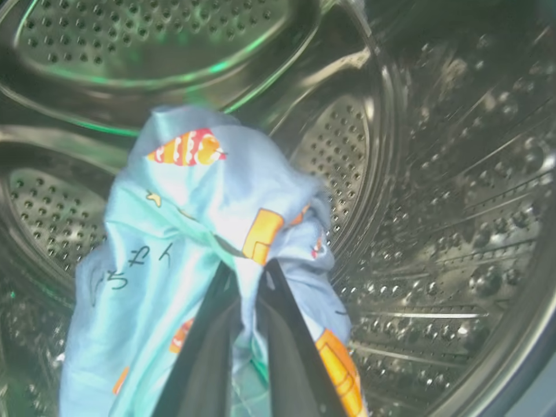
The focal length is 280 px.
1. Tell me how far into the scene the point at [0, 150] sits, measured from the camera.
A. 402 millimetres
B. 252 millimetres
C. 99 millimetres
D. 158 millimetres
B
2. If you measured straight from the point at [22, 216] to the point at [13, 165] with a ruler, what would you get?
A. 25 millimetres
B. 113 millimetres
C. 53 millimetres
C
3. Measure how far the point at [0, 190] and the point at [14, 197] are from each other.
13 millimetres
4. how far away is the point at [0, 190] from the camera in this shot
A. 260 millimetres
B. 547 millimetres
A
